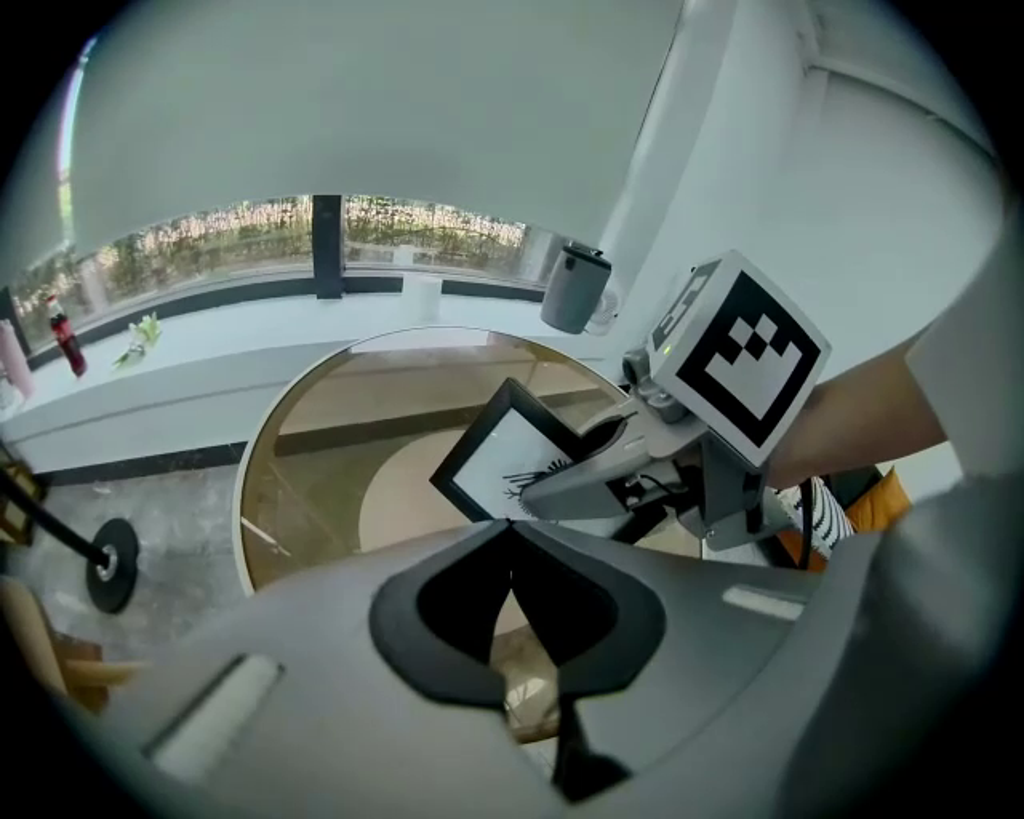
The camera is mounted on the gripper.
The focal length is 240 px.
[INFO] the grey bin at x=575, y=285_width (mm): 197
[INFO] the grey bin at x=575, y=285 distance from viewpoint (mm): 750
